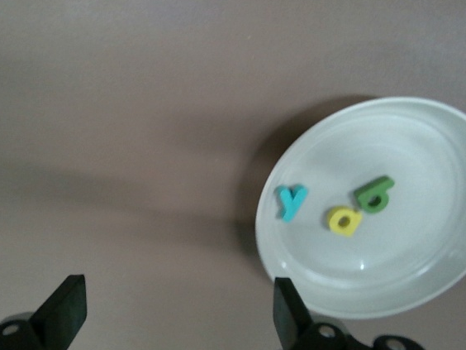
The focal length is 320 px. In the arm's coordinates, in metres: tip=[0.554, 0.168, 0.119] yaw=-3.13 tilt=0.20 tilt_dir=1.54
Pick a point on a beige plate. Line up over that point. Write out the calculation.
Beige plate: pixel (399, 274)
Spot straight below the gripper: (190, 193)
Gap right in the image ~ 0.193 m
Gap up in the image ~ -0.079 m
Image right, in the arm's axes = (cos(yaw), sin(yaw)) = (cos(-3.13), sin(-3.13)) = (-1.000, -0.012)
Image up, in the arm's axes = (-sin(yaw), cos(yaw)) = (0.012, -1.000)
Move = gap right * image right + gap up * image up = 0.193 * (-1.000, -0.012) + (-0.079) * (0.012, -1.000) = (-0.194, 0.077) m
New position = tip + move = (0.554, 0.168) + (-0.194, 0.077) = (0.360, 0.245) m
Distance to move = sqrt((-0.194)**2 + 0.077**2) = 0.209 m
Lined up before moving (within 0.02 m)? 0.209 >= 0.02, so no
